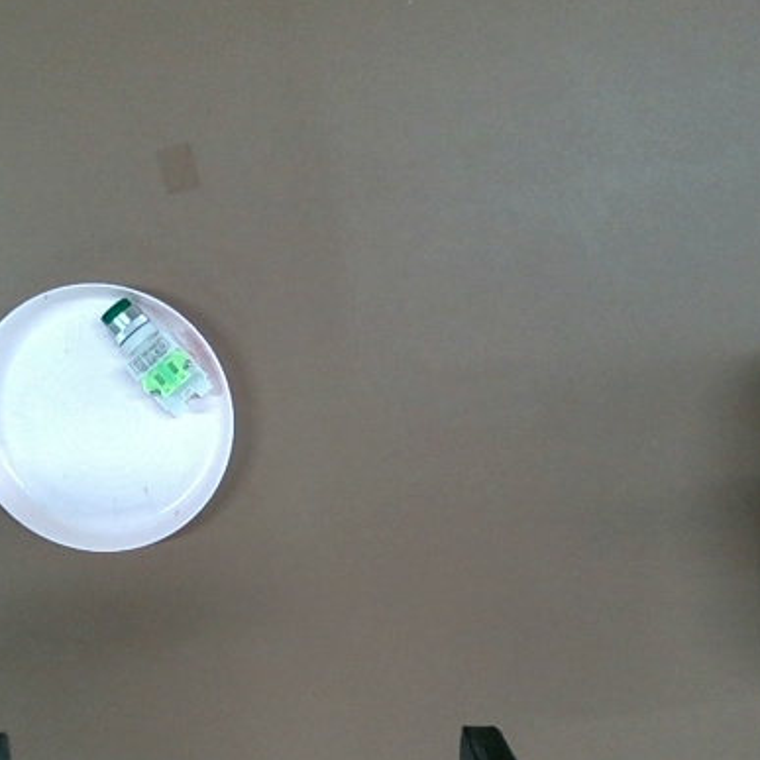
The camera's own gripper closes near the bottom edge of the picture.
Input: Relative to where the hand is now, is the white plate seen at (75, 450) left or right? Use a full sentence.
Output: For alignment with the white plate seen at (75, 450), the direction of travel is left.
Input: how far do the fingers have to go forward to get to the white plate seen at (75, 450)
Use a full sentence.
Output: The approach-axis offset between the TCP and the white plate seen at (75, 450) is 382 millimetres.
